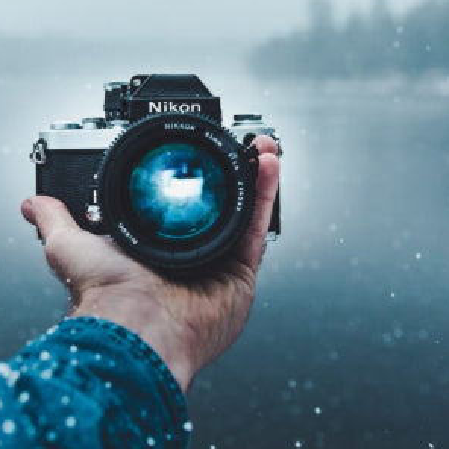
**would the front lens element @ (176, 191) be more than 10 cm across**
no

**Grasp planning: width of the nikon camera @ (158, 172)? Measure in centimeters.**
14.4 cm

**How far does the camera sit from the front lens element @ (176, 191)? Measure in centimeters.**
62.8 cm

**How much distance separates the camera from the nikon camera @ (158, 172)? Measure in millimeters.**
627 mm

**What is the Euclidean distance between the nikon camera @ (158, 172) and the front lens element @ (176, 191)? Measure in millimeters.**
16 mm

